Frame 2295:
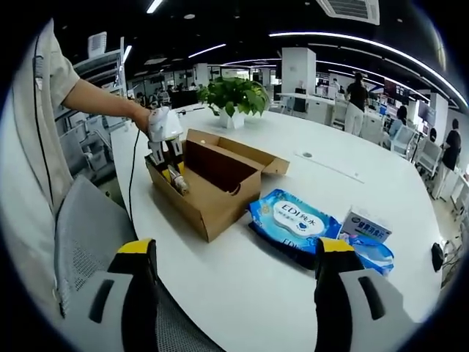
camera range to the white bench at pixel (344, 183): 397 millimeters
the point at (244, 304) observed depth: 174 millimeters
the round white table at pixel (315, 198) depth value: 360 millimeters
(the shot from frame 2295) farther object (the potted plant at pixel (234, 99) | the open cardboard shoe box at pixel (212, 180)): The potted plant
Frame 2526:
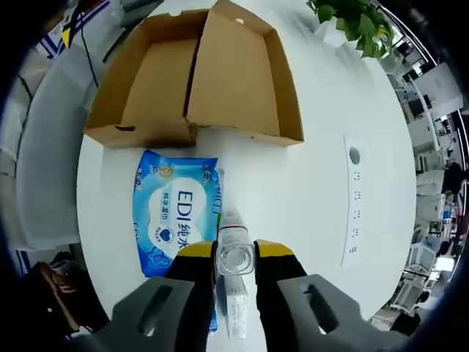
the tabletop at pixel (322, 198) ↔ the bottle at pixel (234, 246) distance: 214 millimeters
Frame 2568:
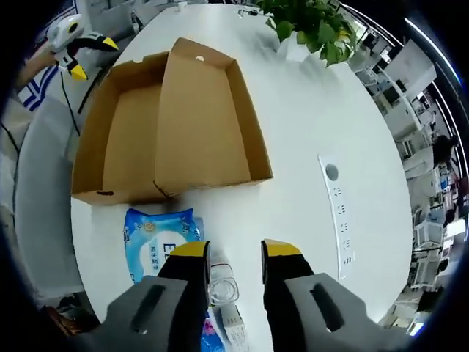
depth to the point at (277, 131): 307 millimeters
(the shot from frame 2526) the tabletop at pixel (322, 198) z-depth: 244 millimeters
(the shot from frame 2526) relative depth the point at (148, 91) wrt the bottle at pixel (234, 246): 128 millimeters
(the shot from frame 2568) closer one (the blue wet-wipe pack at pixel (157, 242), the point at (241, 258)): The blue wet-wipe pack at pixel (157, 242)
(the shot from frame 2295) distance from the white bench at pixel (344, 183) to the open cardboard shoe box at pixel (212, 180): 410 millimeters
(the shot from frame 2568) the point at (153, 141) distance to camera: 258 millimeters
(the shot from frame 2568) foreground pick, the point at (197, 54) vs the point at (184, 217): The point at (184, 217)
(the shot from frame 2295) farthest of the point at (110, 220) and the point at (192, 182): The point at (192, 182)
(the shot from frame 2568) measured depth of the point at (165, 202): 232 millimeters
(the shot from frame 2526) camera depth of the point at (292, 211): 235 millimeters
